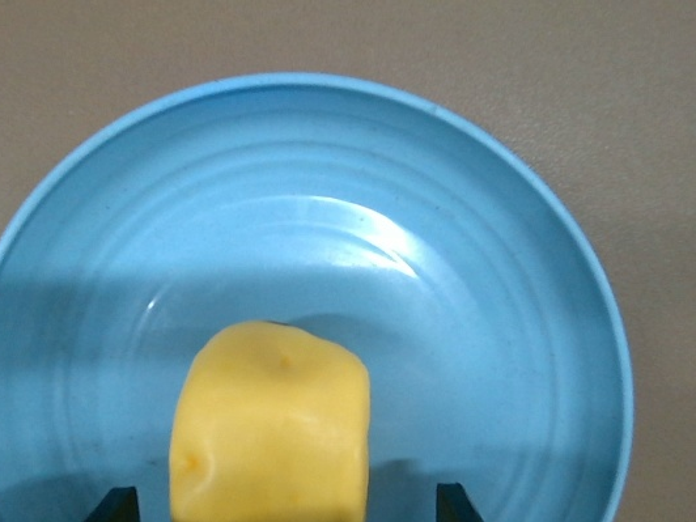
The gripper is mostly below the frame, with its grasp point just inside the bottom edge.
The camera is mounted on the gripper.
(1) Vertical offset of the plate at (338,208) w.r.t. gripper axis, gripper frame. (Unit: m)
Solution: Up: 0.09 metres
